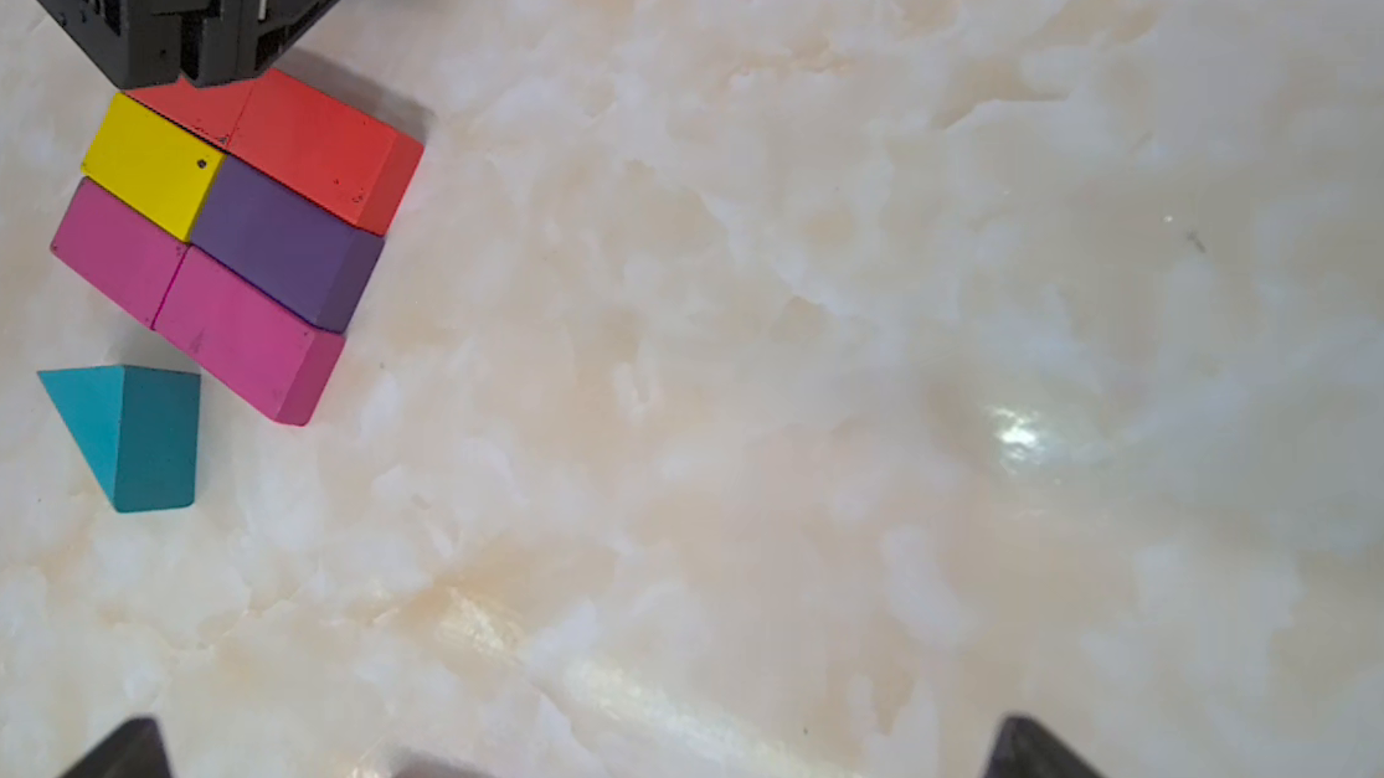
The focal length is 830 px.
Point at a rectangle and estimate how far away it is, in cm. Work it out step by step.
Pixel: (225, 320)
Opposite edges: (220, 378), (269, 297)
Size in the image = √((269 − 220)² + (378 − 297)²) = 95 px
Actual size ≈ 2.8 cm
Depth = focal length × actual size / size in the image = 830 × 2.8 / 95 = 24.5 cm
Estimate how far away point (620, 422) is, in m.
0.22
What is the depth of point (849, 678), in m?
0.19
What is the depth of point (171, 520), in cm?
27.0
